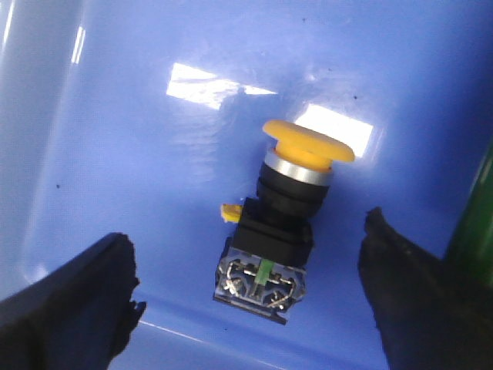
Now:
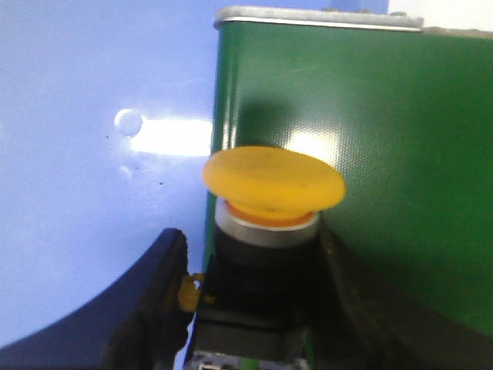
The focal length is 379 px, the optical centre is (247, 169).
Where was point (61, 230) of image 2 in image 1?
[224, 127]
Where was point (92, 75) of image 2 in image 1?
out of view
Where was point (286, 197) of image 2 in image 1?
moved
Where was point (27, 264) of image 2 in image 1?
[171, 160]
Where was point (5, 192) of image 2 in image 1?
[166, 63]
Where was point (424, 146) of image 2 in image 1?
out of view
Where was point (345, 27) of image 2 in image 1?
out of view
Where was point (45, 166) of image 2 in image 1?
[224, 41]
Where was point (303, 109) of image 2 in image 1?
out of view
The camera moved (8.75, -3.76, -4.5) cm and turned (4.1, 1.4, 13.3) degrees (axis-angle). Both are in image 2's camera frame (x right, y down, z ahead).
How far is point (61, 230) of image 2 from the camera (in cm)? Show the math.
In image 1: (224, 127)
Lens distortion: small
Without the rotation = (224, 127) rotated by (-4.1, -1.4, -13.3) degrees = (209, 161)
Shift in x = 209 − 61 = 148 px
Pixels from centre = 209 − 247 = -38 px
Depth = (focal length × move right − pixels from centre × move ahead) ÷ shift = (379 × 8.75 − (-38) × (-4.5)) ÷ 148 = (3316.25 − 171) ÷ 148 = 3145.25 ÷ 148 = 21.3 cm
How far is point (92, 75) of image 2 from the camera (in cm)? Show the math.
In image 1: out of view, so can't triangulate
Depth by eye ≈ 20.8 cm
